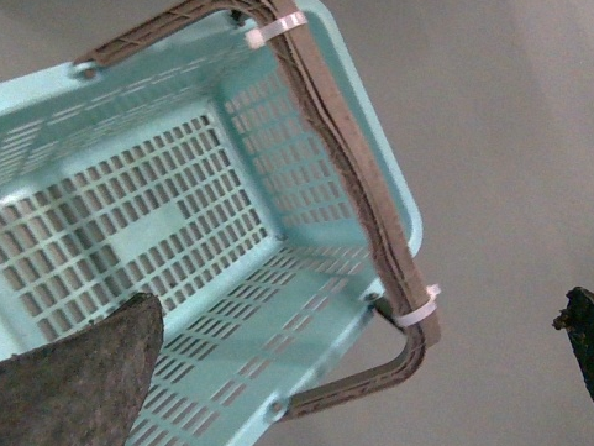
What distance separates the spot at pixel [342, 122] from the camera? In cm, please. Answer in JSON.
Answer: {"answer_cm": 27.8}
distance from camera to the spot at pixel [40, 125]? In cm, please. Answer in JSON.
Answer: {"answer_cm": 32.0}
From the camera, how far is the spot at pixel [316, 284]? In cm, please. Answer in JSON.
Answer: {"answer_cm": 50.3}
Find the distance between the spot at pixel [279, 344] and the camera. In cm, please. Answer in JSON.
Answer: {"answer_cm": 42.9}
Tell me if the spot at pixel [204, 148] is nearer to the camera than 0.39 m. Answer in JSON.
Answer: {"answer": false}
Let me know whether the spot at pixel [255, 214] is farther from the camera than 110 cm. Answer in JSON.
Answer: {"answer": false}
